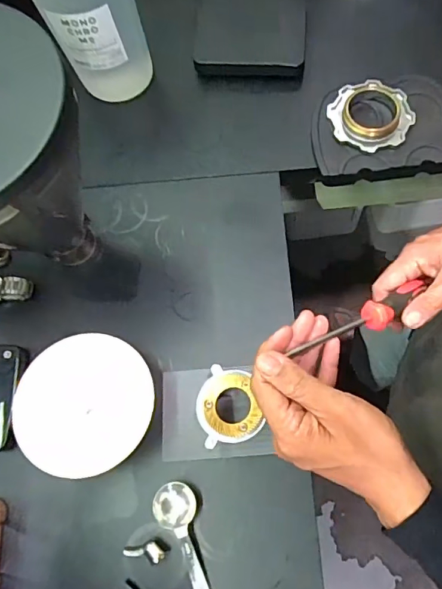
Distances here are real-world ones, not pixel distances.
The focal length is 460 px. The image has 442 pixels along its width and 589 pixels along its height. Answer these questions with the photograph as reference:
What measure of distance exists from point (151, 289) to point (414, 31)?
572 mm

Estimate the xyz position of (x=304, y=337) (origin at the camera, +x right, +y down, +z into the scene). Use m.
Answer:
(0.065, 0.033, 0.342)

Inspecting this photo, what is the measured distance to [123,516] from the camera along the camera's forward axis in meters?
0.50

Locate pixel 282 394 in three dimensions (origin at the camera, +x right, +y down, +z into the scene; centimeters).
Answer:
(4.4, 6.9, 31.4)

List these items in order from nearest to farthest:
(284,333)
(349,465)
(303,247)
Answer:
1. (349,465)
2. (284,333)
3. (303,247)

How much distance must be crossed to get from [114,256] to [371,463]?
415mm

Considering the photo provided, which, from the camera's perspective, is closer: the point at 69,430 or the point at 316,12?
the point at 69,430

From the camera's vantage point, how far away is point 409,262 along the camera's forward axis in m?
0.41

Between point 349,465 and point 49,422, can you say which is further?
point 49,422

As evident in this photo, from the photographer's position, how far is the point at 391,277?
16.32 inches

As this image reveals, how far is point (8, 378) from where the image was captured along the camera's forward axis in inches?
21.46

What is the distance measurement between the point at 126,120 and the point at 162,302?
0.895 ft

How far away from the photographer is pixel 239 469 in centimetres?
50.7

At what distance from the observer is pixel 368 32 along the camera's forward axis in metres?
0.70

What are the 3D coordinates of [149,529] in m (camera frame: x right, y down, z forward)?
(-0.073, 0.250, 0.495)

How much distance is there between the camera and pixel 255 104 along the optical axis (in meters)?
0.65

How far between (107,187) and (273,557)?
1.608 ft

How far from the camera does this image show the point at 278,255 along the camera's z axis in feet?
1.94

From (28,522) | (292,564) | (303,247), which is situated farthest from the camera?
(303,247)

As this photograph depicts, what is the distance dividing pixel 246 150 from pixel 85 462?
0.43 m

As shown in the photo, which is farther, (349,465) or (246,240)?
(246,240)

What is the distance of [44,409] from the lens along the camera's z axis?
1.611 ft

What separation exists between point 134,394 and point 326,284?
3.518 ft
